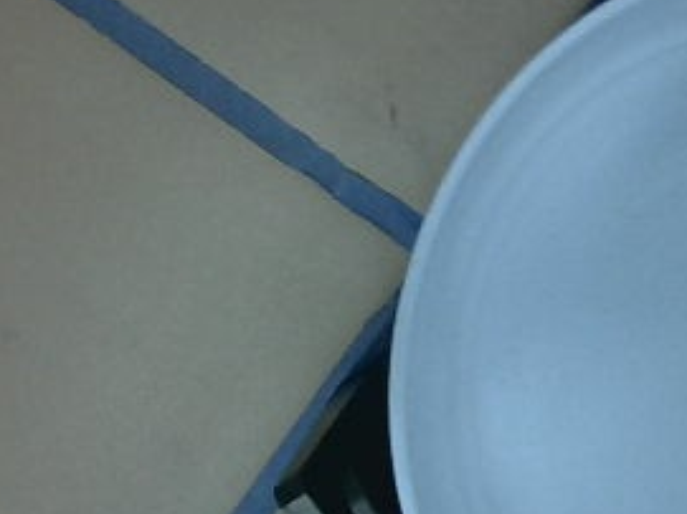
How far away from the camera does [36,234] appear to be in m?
0.331

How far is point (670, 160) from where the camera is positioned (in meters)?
0.288

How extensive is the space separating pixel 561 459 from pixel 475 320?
4.7cm

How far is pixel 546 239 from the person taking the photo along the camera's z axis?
0.966 ft

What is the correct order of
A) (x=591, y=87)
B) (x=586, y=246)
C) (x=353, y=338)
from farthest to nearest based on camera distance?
1. (x=353, y=338)
2. (x=586, y=246)
3. (x=591, y=87)

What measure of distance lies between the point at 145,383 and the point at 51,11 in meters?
0.102

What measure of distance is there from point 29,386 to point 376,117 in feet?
0.402

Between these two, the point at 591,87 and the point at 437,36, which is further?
the point at 437,36

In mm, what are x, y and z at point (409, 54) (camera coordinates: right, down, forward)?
(17, -52, 305)

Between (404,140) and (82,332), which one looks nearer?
(404,140)

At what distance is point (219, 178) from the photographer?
31.9 centimetres

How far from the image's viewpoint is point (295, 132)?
0.313 meters

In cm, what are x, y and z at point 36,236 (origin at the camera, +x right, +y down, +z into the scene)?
(-8.1, -0.5, 33.1)

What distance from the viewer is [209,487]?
1.098 ft

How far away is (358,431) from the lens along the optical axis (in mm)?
308

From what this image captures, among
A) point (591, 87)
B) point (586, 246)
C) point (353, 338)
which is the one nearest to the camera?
point (591, 87)

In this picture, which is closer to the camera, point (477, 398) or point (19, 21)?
point (477, 398)

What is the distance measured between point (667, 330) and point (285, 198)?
0.107 meters

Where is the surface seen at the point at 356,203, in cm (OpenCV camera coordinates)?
(0.4, -1.4, 31.3)

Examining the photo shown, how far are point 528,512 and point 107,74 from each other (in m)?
0.159

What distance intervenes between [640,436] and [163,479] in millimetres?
133

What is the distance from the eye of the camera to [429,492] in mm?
281

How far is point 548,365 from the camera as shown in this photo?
303mm
